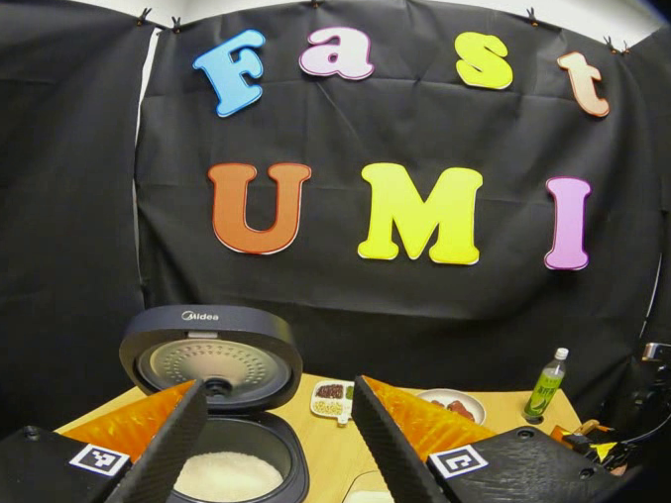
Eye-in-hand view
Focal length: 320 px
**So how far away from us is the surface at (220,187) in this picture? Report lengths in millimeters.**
The depth is 895 millimeters.

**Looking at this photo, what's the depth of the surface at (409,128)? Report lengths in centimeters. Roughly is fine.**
79 centimeters or so.

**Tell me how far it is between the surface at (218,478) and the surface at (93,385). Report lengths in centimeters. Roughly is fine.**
Roughly 78 centimeters.

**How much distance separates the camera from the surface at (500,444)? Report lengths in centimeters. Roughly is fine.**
Around 7 centimeters.

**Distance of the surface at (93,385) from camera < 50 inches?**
yes

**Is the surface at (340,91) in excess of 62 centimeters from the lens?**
yes

